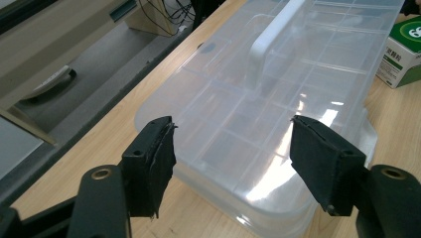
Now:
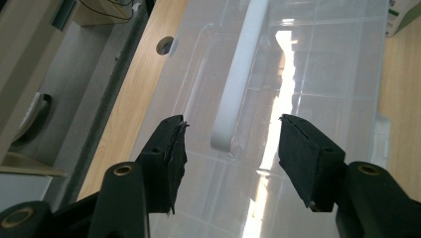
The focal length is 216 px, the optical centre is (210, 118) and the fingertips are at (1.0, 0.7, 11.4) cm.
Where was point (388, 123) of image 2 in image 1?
[376, 138]
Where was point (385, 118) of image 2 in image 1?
[374, 133]
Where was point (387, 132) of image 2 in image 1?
[373, 145]
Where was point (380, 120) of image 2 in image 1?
[370, 134]
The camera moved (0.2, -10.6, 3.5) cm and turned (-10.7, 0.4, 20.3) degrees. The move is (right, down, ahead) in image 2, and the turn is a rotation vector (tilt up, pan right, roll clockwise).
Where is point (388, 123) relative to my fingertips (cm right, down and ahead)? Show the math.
Same point in image 1: (376, 138)
Lens distortion: small
With the camera's turn undone = (376, 138) rotated by (10.7, -0.4, -20.3) degrees = (367, 38)
Parallax in y = 38 − 123 = -85 px
Pixels from centre = 38 − 118 = -80 px
Depth = (focal length × move down − pixels from centre × move ahead) / parallax = (216 × (-10.6) − (-80) × 3.5) / (-85) = (-2289.6 − (-280)) / (-85) = -2009.6 / (-85) = 23.6 cm
Right of the camera ≈ 19.6 cm
Down from the camera ≈ 0.5 cm
Offset = (right, down, depth) − fingertips = (19.6, 0.5, 23.6) − (1.0, 0.7, 11.4) = (18.6, -0.2, 12.2) cm
Would closing now pinch that exact spot? no
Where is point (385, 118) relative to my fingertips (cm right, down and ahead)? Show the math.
Same point in image 1: (374, 133)
Lens distortion: small
With the camera's turn undone = (374, 133) rotated by (10.7, -0.4, -20.3) degrees = (364, 34)
Parallax in y = 34 − 118 = -84 px
Pixels from centre = 34 − 118 = -84 px
Depth = (focal length × move down − pixels from centre × move ahead) / parallax = (216 × (-10.6) − (-84) × 3.5) / (-84) = (-2289.6 − (-294)) / (-84) = -1995.6 / (-84) = 23.8 cm
Right of the camera ≈ 19.5 cm
Down from the camera ≈ 0.0 cm
Offset = (right, down, depth) − fingertips = (19.5, 0.0, 23.8) − (1.0, 0.7, 11.4) = (18.5, -0.7, 12.4) cm
Would closing now pinch that exact spot? no
